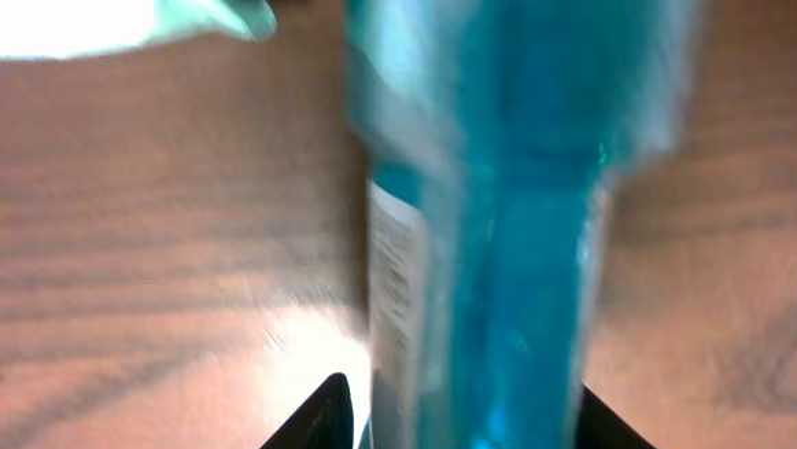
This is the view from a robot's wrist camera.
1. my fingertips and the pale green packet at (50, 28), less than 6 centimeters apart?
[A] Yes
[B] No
B
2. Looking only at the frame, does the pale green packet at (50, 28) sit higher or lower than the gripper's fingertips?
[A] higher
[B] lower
A
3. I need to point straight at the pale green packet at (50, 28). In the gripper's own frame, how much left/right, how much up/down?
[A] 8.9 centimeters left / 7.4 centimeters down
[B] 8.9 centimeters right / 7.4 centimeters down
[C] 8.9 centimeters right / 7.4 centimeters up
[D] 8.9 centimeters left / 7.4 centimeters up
D
